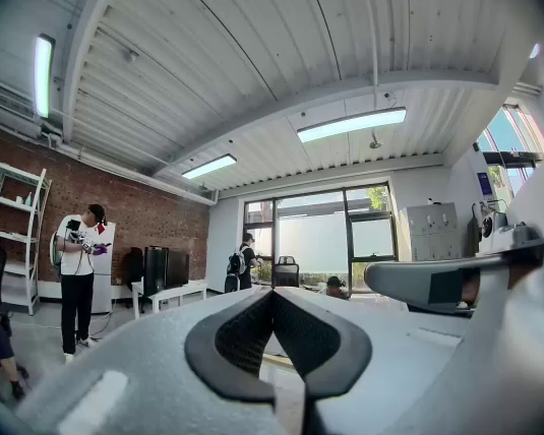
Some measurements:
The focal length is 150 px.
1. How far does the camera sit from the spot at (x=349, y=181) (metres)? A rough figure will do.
2.7
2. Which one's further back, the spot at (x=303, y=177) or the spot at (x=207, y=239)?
spot at (x=207, y=239)
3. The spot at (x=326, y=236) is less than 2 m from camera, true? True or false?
False
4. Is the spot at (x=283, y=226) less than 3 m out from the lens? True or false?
False
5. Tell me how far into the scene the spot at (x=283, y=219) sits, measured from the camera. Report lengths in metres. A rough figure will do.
3.6
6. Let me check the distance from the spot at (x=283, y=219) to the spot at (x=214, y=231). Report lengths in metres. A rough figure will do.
2.0
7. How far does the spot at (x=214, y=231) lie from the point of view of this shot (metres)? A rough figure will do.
4.1
